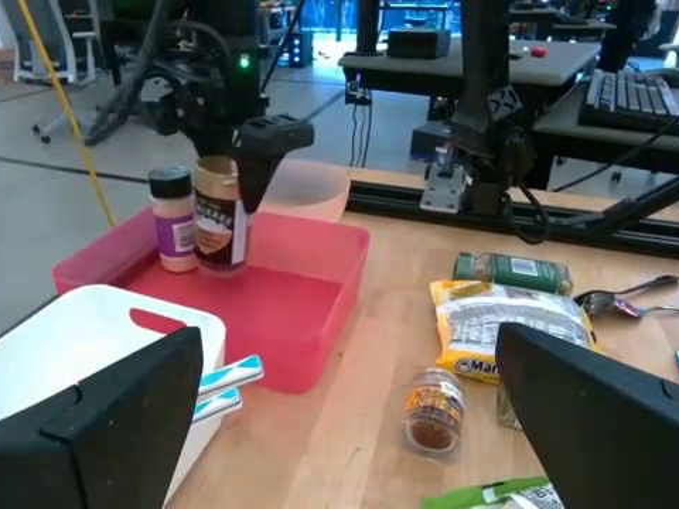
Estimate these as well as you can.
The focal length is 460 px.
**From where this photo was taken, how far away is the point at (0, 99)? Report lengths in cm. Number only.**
456.8

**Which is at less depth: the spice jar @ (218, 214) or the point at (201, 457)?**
point at (201, 457)

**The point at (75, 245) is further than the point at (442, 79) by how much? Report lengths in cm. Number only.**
123.8

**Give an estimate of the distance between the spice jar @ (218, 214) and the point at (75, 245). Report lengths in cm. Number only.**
210.3

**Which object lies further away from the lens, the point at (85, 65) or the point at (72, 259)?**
point at (85, 65)

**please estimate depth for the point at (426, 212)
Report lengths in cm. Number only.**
64.0

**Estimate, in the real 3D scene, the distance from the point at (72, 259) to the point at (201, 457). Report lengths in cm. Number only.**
21.9

